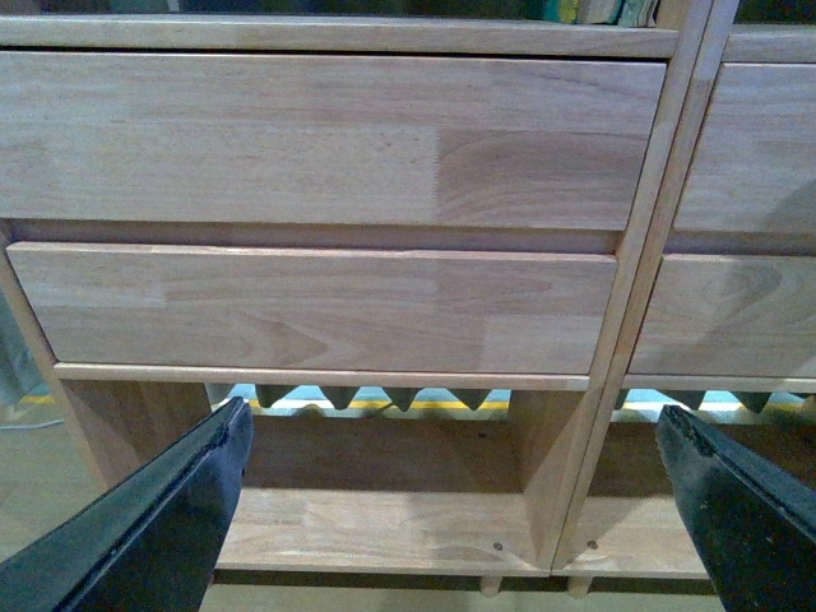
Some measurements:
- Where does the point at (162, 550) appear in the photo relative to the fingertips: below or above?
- Below
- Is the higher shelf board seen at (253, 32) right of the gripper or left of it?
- Left
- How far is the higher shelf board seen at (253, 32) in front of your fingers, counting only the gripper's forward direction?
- 13 inches
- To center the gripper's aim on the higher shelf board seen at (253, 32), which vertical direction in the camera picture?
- Up
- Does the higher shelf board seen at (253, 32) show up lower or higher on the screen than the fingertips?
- Higher
